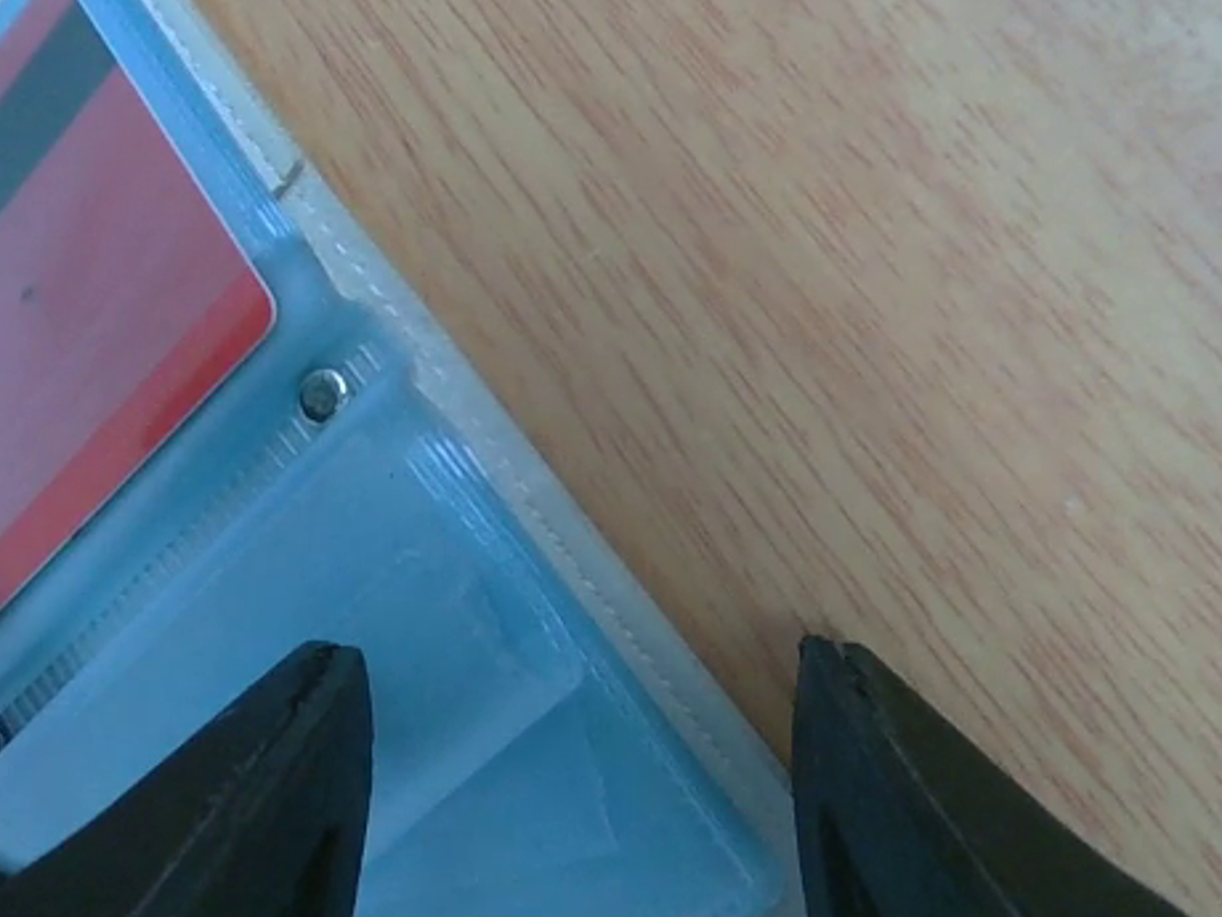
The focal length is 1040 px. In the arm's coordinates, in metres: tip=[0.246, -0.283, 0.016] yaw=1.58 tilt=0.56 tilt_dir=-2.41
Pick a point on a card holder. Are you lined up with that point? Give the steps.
Card holder: at (102, 426)
Going straight down, the gripper lands at: (619, 667)
Gap right in the picture ≈ -0.067 m
Gap up in the picture ≈ 0.021 m
Picture right, in the arm's axes = (cos(yaw), sin(yaw)) = (cos(1.58), sin(1.58)) = (-0.009, 1.000)
Picture up, in the arm's axes = (-sin(yaw), cos(yaw)) = (-1.000, -0.009)
Move = gap right * picture right + gap up * picture up = -0.067 * (-0.009, 1.000) + 0.021 * (-1.000, -0.009) = (-0.020, -0.067) m
Goal = tip + move = (0.246, -0.283) + (-0.020, -0.067) = (0.226, -0.350) m
Distance to move = sqrt((-0.020)^2 + (-0.067)^2) = 0.070 m
Lined up (within 0.02 m)? 0.070 >= 0.02, so no
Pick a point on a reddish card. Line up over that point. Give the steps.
Reddish card: at (43, 293)
Going straight down, the gripper lands at: (619, 667)
Gap right in the picture ≈ -0.078 m
Gap up in the picture ≈ 0.037 m
Picture right, in the arm's axes = (cos(yaw), sin(yaw)) = (cos(1.58), sin(1.58)) = (-0.009, 1.000)
Picture up, in the arm's axes = (-sin(yaw), cos(yaw)) = (-1.000, -0.009)
Move = gap right * picture right + gap up * picture up = -0.078 * (-0.009, 1.000) + 0.037 * (-1.000, -0.009) = (-0.036, -0.078) m
Goal = tip + move = (0.246, -0.283) + (-0.036, -0.078) = (0.210, -0.361) m
Distance to move = sqrt((-0.036)^2 + (-0.078)^2) = 0.086 m
Lined up already (within 0.02 m)? 0.086 >= 0.02, so no
